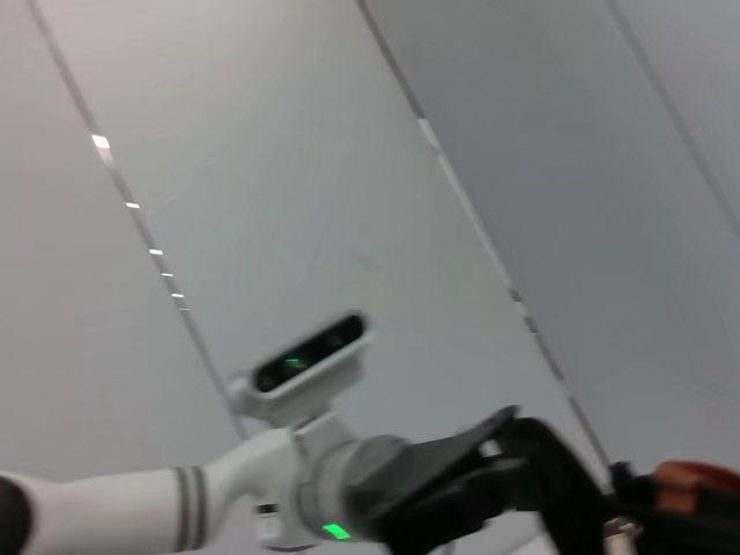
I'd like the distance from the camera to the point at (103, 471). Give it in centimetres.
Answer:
~87.6 centimetres
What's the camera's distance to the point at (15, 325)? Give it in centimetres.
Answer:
~88.3 centimetres
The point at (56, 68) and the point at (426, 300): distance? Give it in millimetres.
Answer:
~591 millimetres
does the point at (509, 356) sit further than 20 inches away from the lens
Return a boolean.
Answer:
True
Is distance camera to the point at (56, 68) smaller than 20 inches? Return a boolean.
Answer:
False
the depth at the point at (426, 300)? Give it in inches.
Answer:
~39.3 inches
